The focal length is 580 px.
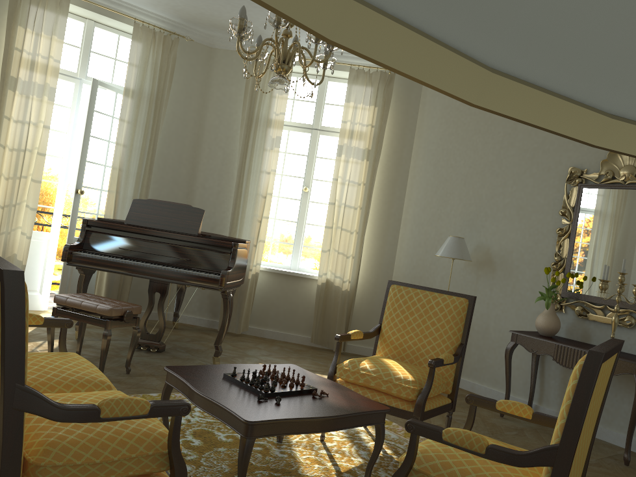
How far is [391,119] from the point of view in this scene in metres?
7.03

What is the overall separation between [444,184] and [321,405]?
4213 millimetres

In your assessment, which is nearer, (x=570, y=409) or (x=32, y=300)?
(x=570, y=409)

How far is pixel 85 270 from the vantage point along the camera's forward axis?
5416 millimetres

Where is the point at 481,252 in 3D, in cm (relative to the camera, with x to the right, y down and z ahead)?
(171, 15, 605)

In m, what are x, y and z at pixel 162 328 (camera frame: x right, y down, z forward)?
(-1.49, 0.86, 5.52)

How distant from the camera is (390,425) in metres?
4.32

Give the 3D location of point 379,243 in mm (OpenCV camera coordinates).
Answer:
(752, 59, 7015)

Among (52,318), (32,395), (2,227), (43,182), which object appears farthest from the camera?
(43,182)

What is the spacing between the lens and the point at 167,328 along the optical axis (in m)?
6.75

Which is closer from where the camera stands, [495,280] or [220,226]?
[495,280]

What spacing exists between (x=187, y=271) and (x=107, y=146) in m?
2.56

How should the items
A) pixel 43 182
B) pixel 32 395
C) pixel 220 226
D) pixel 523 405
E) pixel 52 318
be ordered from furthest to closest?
pixel 220 226
pixel 43 182
pixel 52 318
pixel 523 405
pixel 32 395

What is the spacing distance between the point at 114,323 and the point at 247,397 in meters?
1.99

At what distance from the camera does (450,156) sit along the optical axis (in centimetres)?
653

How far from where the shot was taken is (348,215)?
688 centimetres

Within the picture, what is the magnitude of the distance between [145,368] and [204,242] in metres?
1.20

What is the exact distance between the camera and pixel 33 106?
5964 mm

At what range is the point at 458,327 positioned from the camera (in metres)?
3.84

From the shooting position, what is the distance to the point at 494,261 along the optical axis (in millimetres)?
5916

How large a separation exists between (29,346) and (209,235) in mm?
1823

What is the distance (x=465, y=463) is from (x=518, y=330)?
148 inches

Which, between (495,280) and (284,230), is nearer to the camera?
(495,280)
